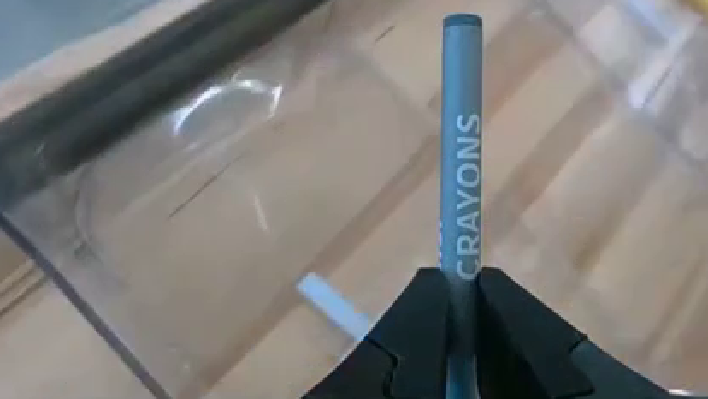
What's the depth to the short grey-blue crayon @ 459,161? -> 95 mm from the camera.
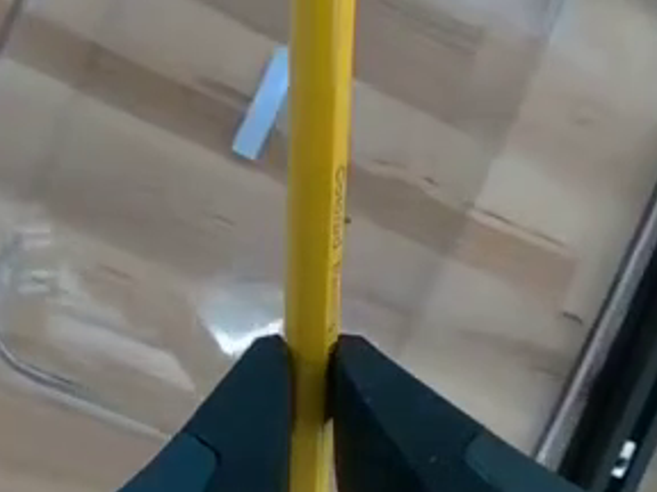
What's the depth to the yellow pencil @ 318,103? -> 91 mm from the camera.
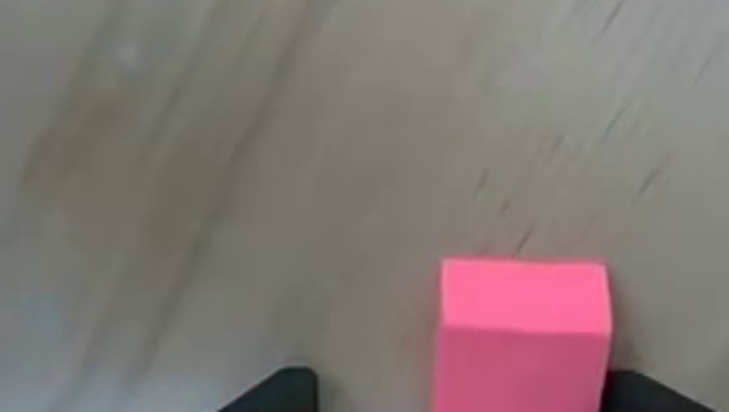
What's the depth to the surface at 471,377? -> 95 mm from the camera.
